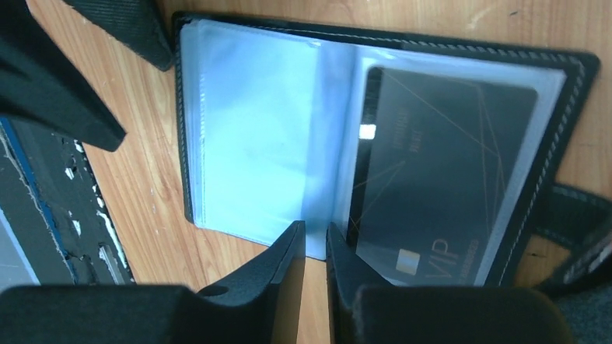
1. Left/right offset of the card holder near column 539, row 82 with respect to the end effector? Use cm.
Best guess: 7 centimeters right.
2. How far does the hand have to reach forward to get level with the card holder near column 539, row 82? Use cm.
1 centimeter more.
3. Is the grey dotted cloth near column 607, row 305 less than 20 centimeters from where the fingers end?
yes
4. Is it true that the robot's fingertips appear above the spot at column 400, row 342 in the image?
Yes.
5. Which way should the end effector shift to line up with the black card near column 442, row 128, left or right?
Looks like right.
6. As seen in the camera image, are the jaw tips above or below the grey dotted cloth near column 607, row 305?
In the camera image, the jaw tips are above the grey dotted cloth near column 607, row 305.
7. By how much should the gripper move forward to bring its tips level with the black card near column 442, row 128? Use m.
The black card near column 442, row 128 is 0.01 meters ahead.
